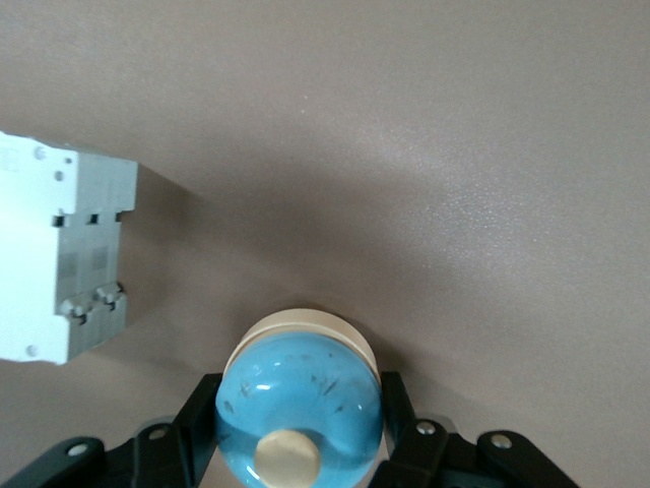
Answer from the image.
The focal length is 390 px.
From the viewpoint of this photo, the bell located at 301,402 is 0.12 m away.
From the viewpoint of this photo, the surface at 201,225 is 0.16 m away.
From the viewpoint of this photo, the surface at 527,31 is 0.14 m away.
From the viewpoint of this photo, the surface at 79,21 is 0.15 m away.
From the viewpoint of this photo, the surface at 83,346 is 0.15 m away.
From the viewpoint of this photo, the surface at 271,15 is 0.15 m away.
